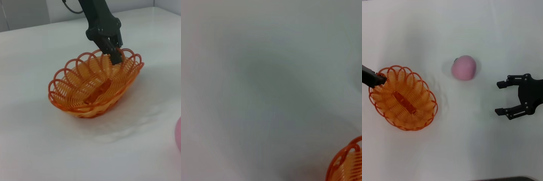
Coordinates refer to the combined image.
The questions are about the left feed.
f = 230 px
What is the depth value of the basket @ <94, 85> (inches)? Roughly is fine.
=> It's 15 in away.
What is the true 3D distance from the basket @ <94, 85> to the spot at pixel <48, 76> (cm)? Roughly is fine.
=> I'd say 12 cm.
